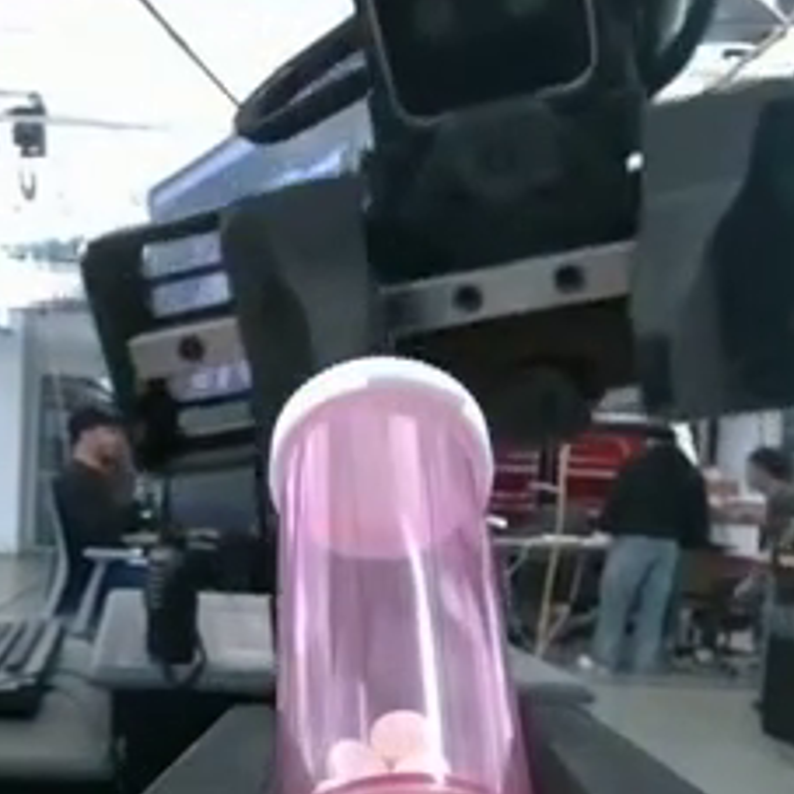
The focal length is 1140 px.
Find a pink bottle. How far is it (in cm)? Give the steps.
Position in the image: (400, 659)
Edge pixels: (279, 653), (506, 651)
Size in the image = √((506 − 279)² + (653 − 651)²) = 227 px
Actual size ≈ 2.1 cm
Depth = focal length × actual size / size in the image = 1140 × 2.1 / 227 = 10.5 cm
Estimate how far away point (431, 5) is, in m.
0.223
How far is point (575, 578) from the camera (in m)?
5.223
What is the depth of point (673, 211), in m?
0.187
